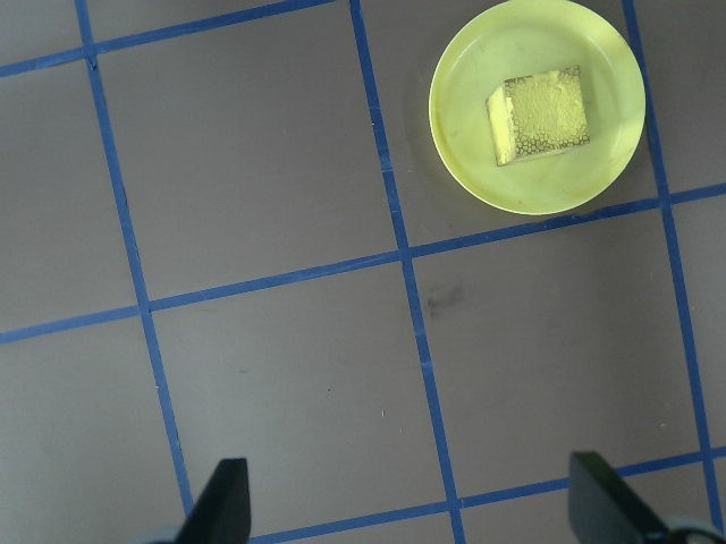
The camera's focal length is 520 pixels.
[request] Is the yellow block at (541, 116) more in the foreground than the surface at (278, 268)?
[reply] Yes
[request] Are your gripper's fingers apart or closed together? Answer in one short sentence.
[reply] The gripper's fingers are apart.
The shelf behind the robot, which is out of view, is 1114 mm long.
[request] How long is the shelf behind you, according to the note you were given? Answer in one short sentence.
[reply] The shelf is 1114 mm long.
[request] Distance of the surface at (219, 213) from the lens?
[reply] 47.5 centimeters
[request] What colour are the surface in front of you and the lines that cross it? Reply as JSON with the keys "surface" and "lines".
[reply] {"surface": "grey", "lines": "blue"}
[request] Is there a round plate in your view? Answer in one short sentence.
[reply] Yes, there is a round plate in view.
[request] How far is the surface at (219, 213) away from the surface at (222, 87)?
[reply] 11.2 centimeters
